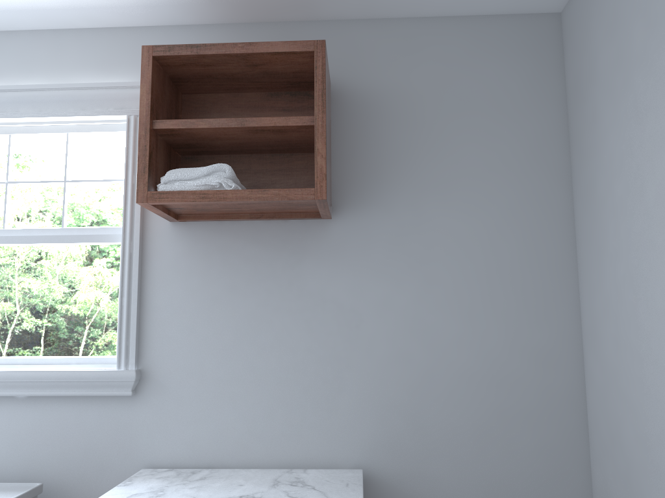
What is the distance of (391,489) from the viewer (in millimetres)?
2127

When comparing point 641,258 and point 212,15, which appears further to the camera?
point 212,15

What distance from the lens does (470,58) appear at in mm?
2334

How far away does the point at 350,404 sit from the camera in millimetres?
2175

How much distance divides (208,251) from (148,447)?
781 millimetres

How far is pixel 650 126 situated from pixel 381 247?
3.27 feet

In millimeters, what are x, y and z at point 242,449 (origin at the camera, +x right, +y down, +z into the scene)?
(-339, 755, 2171)

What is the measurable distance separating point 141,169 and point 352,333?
973 millimetres

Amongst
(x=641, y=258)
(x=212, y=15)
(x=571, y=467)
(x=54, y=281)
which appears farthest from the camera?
(x=54, y=281)

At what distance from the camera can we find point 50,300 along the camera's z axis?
13441 millimetres

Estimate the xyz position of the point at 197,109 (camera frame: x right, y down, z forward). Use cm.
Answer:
(-55, -57, 234)

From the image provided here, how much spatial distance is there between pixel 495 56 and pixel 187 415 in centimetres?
187

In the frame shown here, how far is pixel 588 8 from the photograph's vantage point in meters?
2.06

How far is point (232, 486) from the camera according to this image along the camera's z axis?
1.92 m

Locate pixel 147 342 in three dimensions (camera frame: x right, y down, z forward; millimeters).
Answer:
(-719, 365, 2242)

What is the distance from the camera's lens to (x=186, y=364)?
2224mm

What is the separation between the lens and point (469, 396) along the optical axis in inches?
85.0

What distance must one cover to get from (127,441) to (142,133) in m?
1.16

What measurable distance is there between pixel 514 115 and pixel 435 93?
325 millimetres

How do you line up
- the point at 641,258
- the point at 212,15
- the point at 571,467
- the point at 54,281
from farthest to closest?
1. the point at 54,281
2. the point at 212,15
3. the point at 571,467
4. the point at 641,258

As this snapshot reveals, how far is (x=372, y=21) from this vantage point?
2376mm

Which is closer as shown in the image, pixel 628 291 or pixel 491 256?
pixel 628 291

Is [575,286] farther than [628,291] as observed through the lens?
Yes
